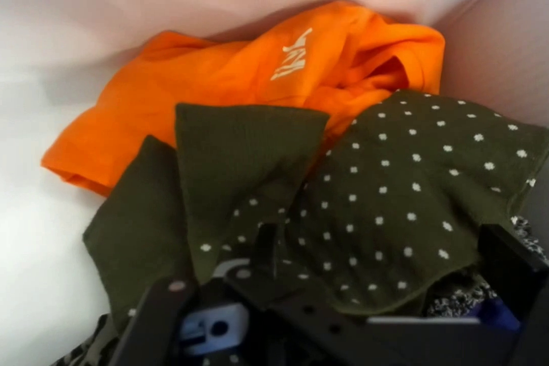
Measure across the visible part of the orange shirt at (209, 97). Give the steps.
Actual size ≈ 22.3 cm
Opposite edges: (63, 130), (444, 46)
Size in pixels = √((444 - 63)² + (130 - 46)²) = 390 px
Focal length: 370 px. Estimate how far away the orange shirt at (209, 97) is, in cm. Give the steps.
Distance from the camera = focal length · actual size / size in pixels = 370 · 22.3 / 390 = 21.2 cm
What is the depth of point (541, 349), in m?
0.076
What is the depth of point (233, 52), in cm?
20.6
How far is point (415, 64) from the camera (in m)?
0.215
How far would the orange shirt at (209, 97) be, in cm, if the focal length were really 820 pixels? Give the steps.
Distance from the camera = focal length · actual size / size in pixels = 820 · 22.3 / 390 = 46.9 cm
